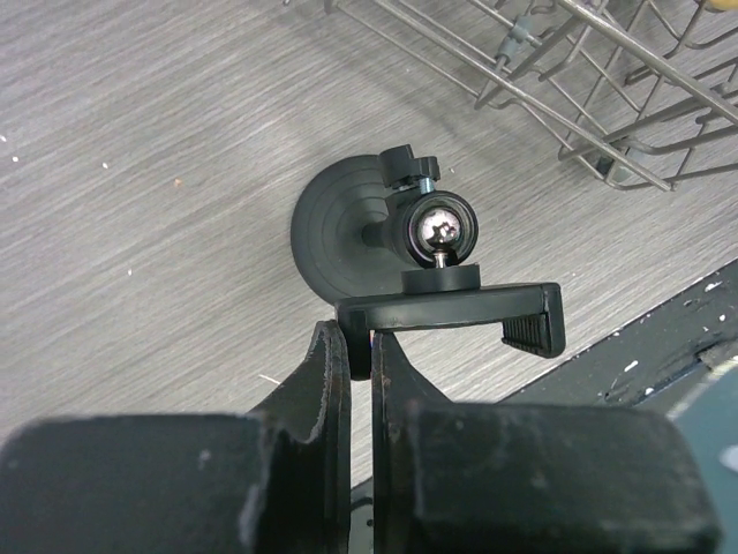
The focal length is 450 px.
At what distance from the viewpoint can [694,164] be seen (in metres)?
0.356

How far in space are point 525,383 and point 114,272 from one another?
31.0 cm

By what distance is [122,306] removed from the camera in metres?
0.309

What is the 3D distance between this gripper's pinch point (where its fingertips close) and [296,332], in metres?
0.184

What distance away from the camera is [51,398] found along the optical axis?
0.307 m

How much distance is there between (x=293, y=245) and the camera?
12.49 inches

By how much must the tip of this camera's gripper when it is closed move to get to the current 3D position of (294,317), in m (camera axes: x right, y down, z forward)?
(-0.051, 0.009, 0.175)

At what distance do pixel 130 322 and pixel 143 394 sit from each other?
51mm

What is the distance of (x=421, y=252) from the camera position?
144mm

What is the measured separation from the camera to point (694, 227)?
36.0 cm

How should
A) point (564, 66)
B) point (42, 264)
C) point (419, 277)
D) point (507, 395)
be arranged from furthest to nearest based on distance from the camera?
point (507, 395)
point (42, 264)
point (564, 66)
point (419, 277)

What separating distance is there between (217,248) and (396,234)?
0.657ft

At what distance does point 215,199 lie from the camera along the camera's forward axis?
0.312 m

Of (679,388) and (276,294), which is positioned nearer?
(276,294)

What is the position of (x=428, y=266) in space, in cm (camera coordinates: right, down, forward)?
(1.9, -0.4, 14.5)

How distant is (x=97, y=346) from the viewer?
308 millimetres

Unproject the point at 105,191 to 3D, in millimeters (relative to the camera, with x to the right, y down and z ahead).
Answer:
(-178, -60, 302)

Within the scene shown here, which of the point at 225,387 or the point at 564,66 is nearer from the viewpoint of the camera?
the point at 564,66

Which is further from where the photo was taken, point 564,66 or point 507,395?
point 507,395

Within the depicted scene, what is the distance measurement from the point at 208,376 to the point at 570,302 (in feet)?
0.908

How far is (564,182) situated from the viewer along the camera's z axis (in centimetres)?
34.3

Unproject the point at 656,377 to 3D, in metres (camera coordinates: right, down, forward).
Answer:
(0.233, 0.080, 0.364)

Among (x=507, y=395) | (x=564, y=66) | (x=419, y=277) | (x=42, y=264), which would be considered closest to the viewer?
(x=419, y=277)

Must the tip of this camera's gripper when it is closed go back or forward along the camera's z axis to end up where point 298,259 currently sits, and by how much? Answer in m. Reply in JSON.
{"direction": "forward", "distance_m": 0.168}

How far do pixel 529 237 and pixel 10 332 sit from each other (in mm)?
371

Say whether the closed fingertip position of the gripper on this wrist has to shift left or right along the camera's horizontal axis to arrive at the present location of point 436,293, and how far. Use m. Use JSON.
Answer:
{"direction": "right", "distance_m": 0.023}

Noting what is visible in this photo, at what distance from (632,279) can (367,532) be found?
28.5 centimetres
